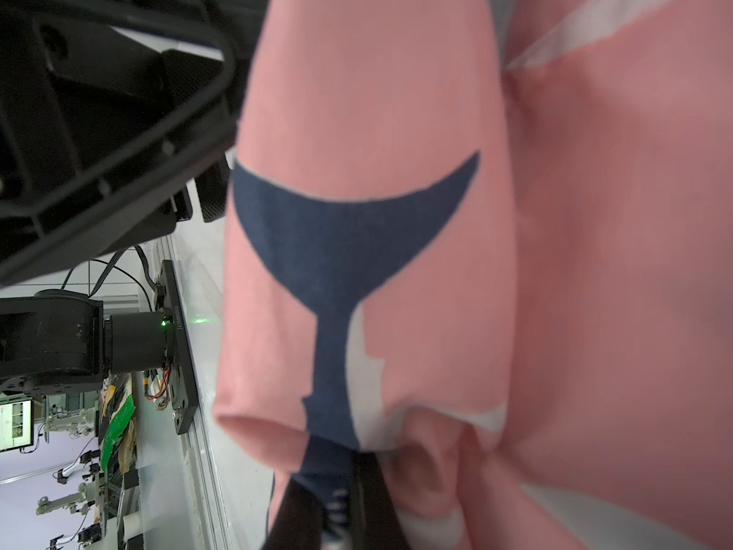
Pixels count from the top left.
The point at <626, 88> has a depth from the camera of 0.057 m.
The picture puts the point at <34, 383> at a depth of 0.247 m.
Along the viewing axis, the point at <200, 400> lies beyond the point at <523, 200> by 0.208 m.
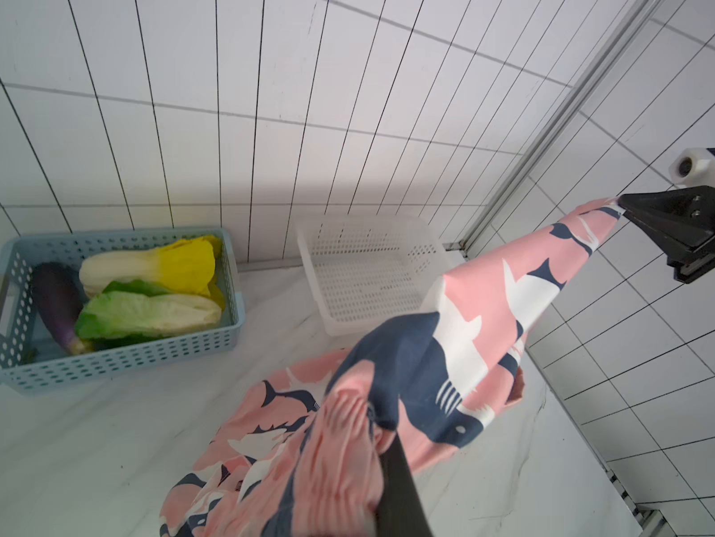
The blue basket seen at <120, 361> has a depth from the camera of 0.418 m.
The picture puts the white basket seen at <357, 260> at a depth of 0.765 m.
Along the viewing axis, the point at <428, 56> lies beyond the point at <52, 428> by 0.102 m.
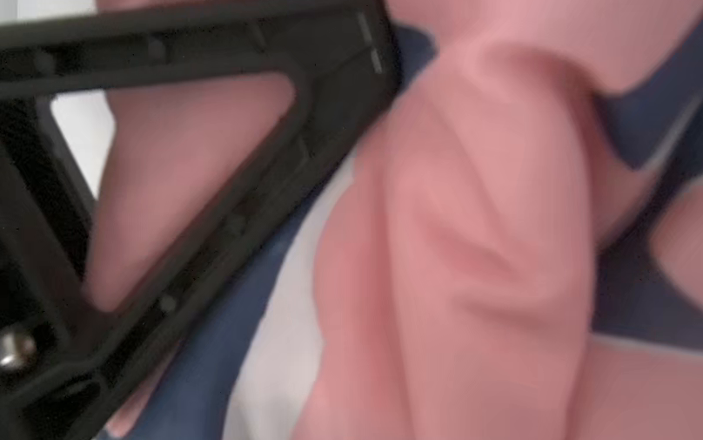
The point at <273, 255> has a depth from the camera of 0.103 m.
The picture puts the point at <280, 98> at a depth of 0.099 m.
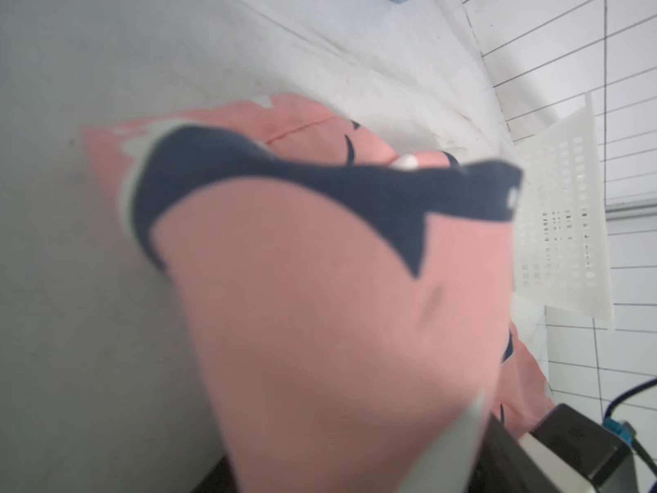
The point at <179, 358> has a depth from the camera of 0.081 m.
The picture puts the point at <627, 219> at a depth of 0.540 m.
